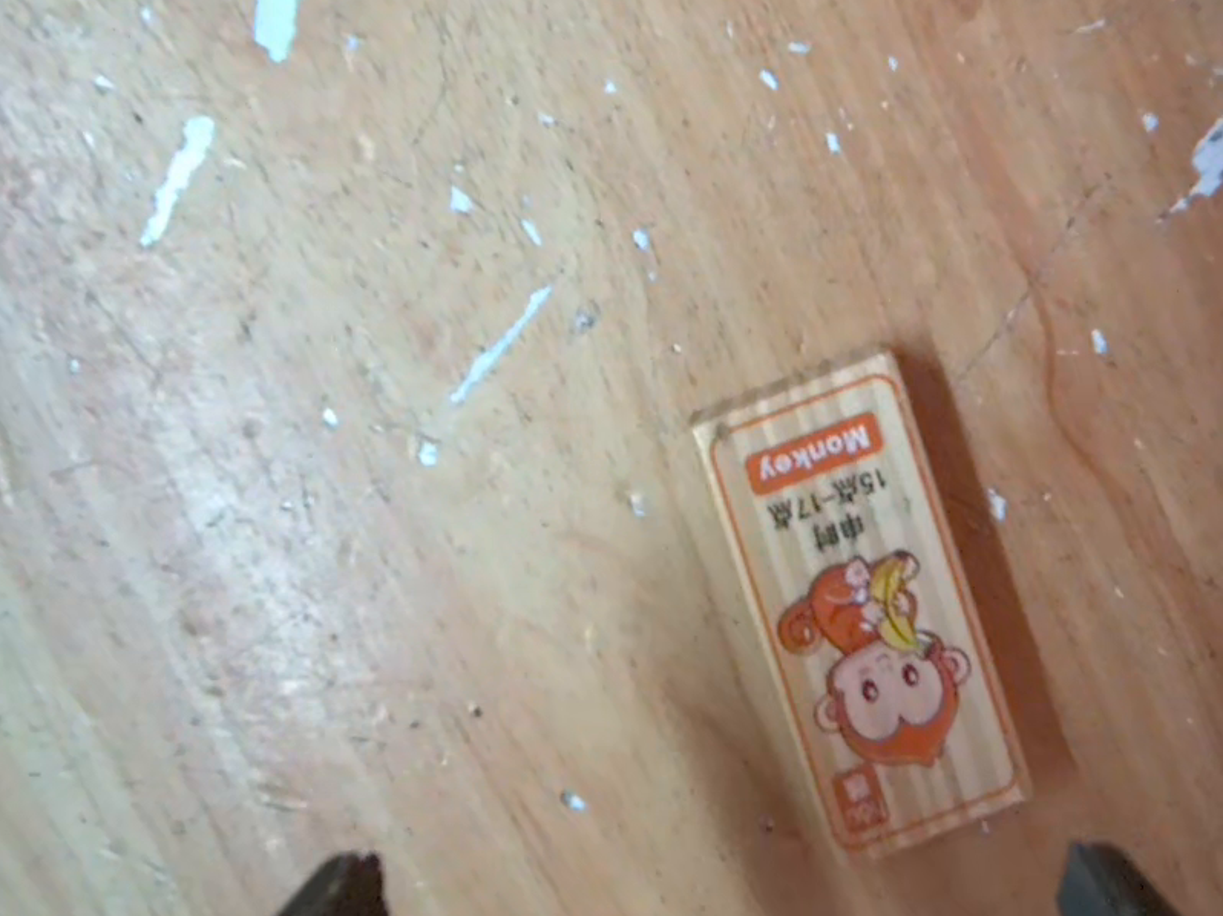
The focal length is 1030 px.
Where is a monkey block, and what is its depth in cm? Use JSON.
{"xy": [871, 644], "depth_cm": 14.6}
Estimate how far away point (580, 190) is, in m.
0.153
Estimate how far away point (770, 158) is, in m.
0.153
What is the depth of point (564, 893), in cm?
15.6
